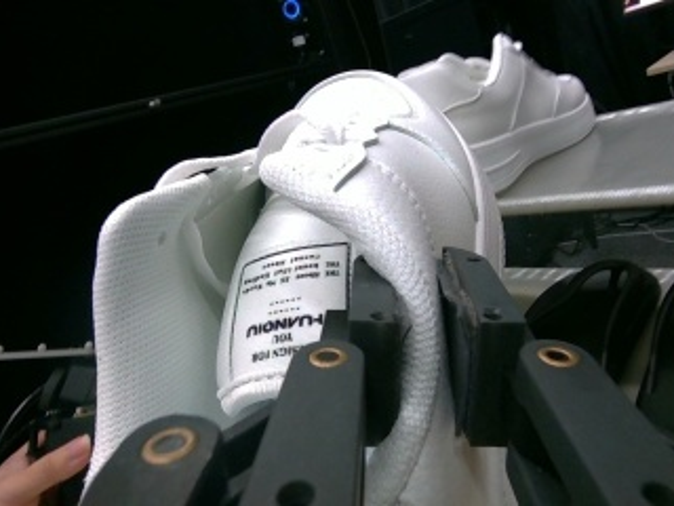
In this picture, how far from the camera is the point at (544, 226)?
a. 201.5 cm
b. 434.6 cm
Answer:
a.
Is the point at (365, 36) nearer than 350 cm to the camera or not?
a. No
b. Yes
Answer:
b.
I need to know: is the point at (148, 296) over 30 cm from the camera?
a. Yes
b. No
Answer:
b.
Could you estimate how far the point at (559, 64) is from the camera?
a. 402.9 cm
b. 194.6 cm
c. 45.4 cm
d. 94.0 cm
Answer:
b.
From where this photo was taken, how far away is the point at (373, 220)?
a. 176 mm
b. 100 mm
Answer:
b.
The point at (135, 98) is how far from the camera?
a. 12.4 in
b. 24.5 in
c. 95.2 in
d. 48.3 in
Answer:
d.
